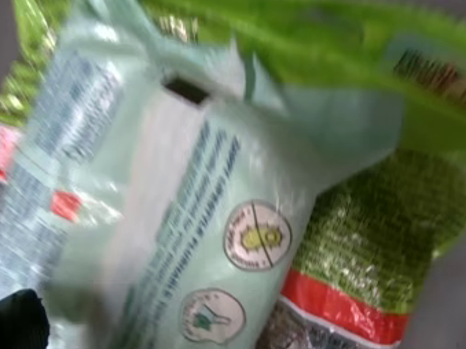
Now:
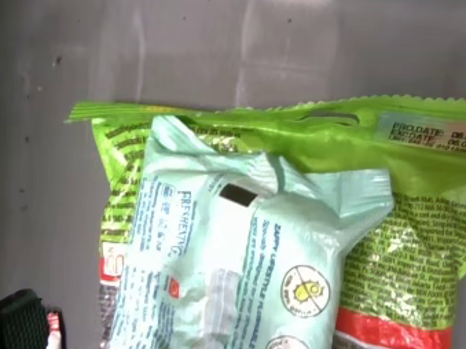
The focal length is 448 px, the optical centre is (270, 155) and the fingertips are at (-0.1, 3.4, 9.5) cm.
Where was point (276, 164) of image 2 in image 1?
[248, 63]
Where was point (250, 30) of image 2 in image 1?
out of view
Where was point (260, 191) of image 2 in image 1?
[220, 93]
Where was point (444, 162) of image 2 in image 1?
[453, 116]
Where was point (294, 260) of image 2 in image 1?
[250, 192]
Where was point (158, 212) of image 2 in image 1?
[67, 95]
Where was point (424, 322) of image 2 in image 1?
[381, 301]
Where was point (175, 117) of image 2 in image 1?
out of view
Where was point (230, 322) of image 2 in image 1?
[144, 257]
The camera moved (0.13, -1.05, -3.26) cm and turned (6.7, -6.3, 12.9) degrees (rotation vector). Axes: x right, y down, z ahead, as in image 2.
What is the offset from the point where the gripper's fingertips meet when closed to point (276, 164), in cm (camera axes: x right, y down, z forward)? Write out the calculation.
Same point in image 1: (248, 63)
Lens distortion: small
Without the rotation = (248, 63) rotated by (-6.7, 6.3, -12.9) degrees = (283, 118)
Shift in y = 118 - 164 = -46 px
Pixels from centre = 118 - 155 = -37 px
Depth = (focal length * move down - pixels from centre * move ahead) / shift = (448 * (-1.05) - (-37) * (-3.26)) / (-46) = (-470.4 - 120.62) / (-46) = -591.02 / (-46) = 12.8 cm
Right of the camera = (x - centre x) * depth / focal length = (276 - 270) * 12.8 / 448 = 0.2 cm
Down from the camera = (y - centre y) * depth / focal length = (164 - 155) * 12.8 / 448 = 0.3 cm
Offset = (right, down, depth) - fingertips = (0.2, 0.3, 12.8) - (-0.1, 3.4, 9.5) = (0.3, -3.1, 3.3) cm
If I closed now, would that point be between the fingertips? no
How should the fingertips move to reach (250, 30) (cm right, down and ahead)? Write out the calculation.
Same point in image 1: out of view, so can't triangulate
Depth ~ 15.8 cm
Right of the camera = (x - centre x) * depth / focal length = (250 - 270) * 15.8 / 448 = -0.7 cm
Down from the camera = (y - centre y) * depth / focal length = (30 - 155) * 15.8 / 448 = -4.4 cm
Offset = (right, down, depth) - fingertips = (-0.7, -4.4, 15.8) - (-0.1, 3.4, 9.5) = (-0.6, -7.8, 6.3) cm
If I closed now, would that point be between the fingertips? no
